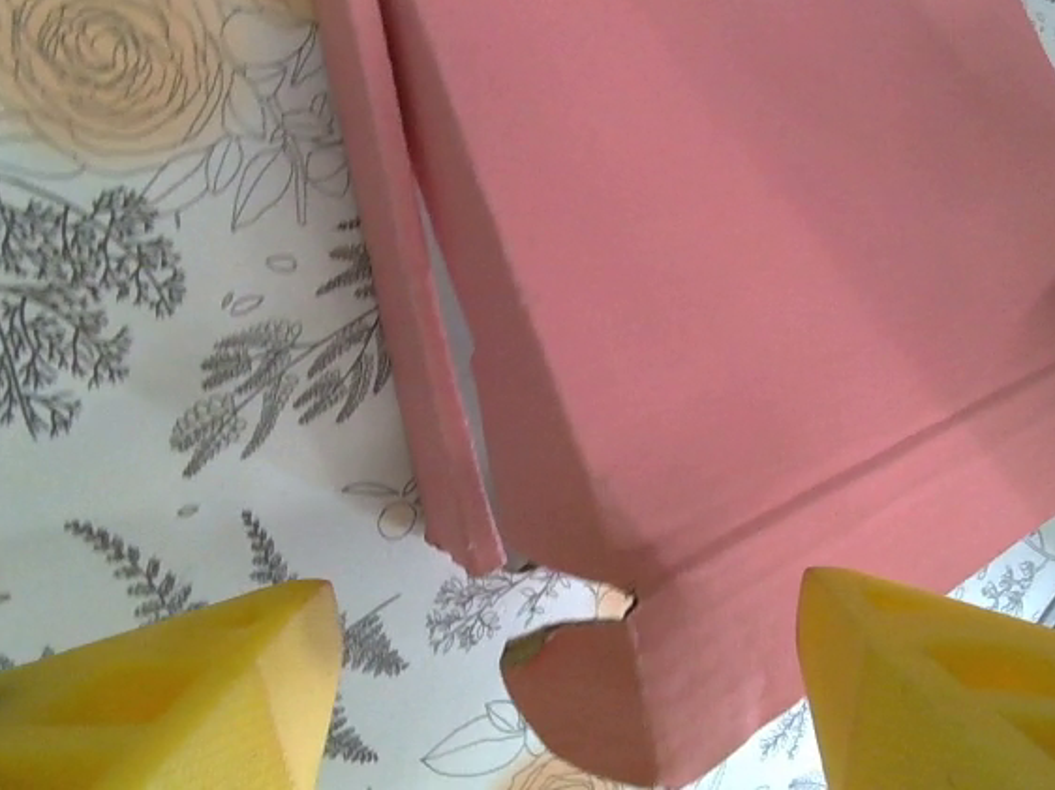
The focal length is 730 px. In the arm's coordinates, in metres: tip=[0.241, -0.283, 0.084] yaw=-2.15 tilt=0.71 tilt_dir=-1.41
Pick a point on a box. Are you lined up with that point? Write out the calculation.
Box: pixel (751, 226)
Spot straight below the gripper: (384, 507)
Offset right in the picture ≈ 0.053 m
Offset up in the picture ≈ 0.055 m
Picture right, in the arm's axes = (cos(yaw), sin(yaw)) = (cos(-2.15), sin(-2.15)) = (-0.547, -0.837)
Picture up, in the arm's axes = (-sin(yaw), cos(yaw)) = (0.837, -0.547)
Move = offset right × picture right + offset up × picture up = 0.053 × (-0.547, -0.837) + 0.055 × (0.837, -0.547) = (0.017, -0.074) m
New position = tip + move = (0.241, -0.283) + (0.017, -0.074) = (0.258, -0.357) m
Distance to move = √(0.017² + (-0.074)²) = 0.076 m
Lined up (within 0.02 m)? 0.076 ≥ 0.02, so no
